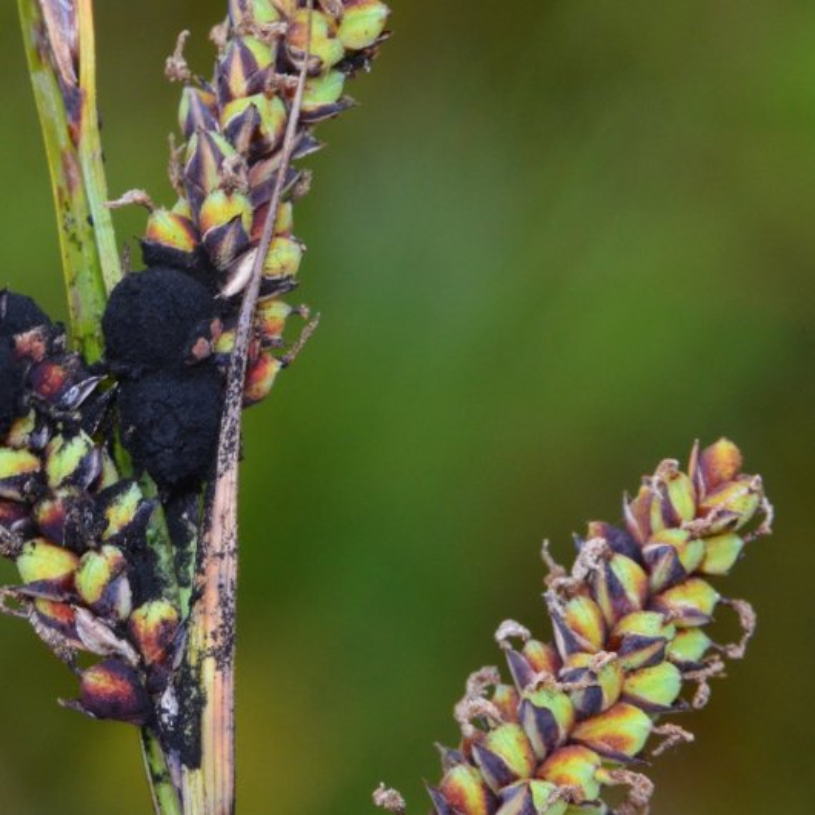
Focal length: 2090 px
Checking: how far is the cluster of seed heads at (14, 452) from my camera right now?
Approximately 6.2 cm.
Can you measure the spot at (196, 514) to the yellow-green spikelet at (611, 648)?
Approximately 1.4 cm.
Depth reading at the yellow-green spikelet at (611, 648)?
Approximately 6.6 cm.
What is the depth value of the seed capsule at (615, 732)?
Approximately 6.5 cm.
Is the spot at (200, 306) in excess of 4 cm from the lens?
Yes.
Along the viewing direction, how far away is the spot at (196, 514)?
Approximately 6.6 cm.
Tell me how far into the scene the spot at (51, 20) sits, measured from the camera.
Approximately 6.8 cm.
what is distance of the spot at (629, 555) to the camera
Approximately 6.7 cm.
